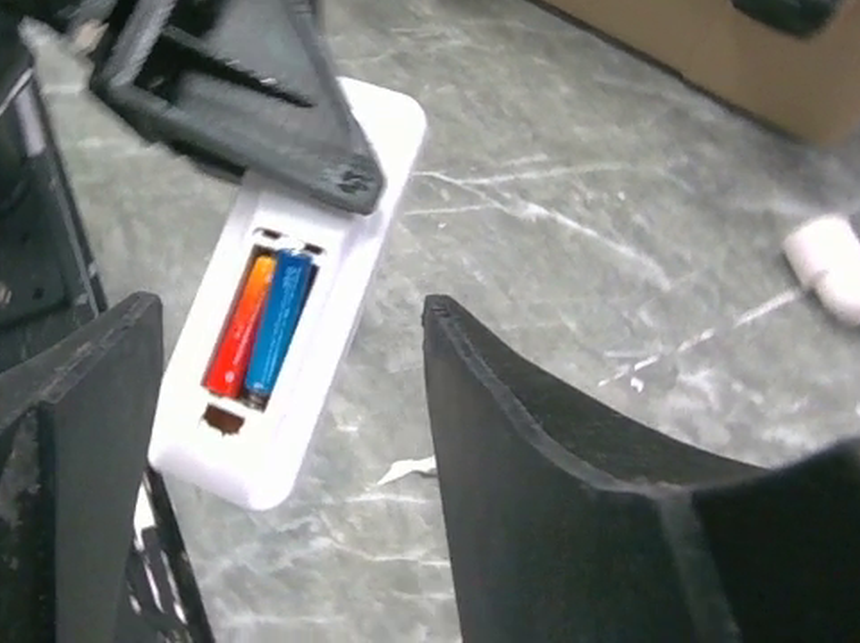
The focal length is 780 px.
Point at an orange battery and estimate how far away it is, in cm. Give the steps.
Position in the image: (227, 370)
Opposite edges: (218, 396), (271, 257)
Size in the image = sqrt((271 - 218)^2 + (396 - 257)^2) = 149 px
Actual size: about 4.3 cm
Distance from the camera = focal length * actual size / size in the image = 780 * 4.3 / 149 = 22.5 cm
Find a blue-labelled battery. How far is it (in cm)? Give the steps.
Position in the image: (295, 267)
Opposite edges: (259, 403), (296, 252)
Size in the image = sqrt((296 - 259)^2 + (403 - 252)^2) = 155 px
Actual size: about 4.4 cm
Distance from the camera = focal length * actual size / size in the image = 780 * 4.4 / 155 = 22.1 cm
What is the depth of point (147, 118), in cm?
23.0
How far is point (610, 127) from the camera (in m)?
0.528
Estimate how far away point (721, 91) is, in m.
0.532
